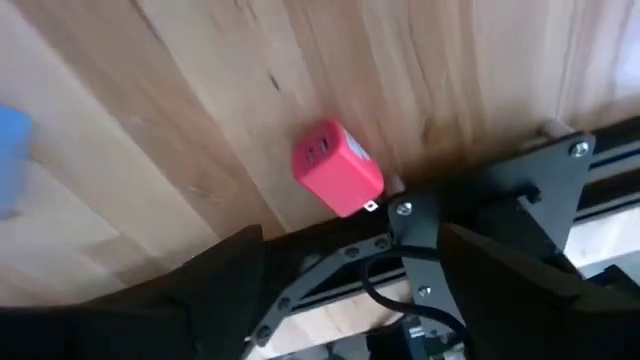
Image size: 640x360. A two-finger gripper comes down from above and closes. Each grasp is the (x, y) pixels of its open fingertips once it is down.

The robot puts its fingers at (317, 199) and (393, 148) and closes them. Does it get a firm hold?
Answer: Yes

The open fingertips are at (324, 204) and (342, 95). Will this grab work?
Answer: Yes

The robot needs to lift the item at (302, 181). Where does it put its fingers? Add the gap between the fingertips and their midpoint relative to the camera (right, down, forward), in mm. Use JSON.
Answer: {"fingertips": [[276, 170], [359, 108]], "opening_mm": 59, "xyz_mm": [-6, -22, 180]}

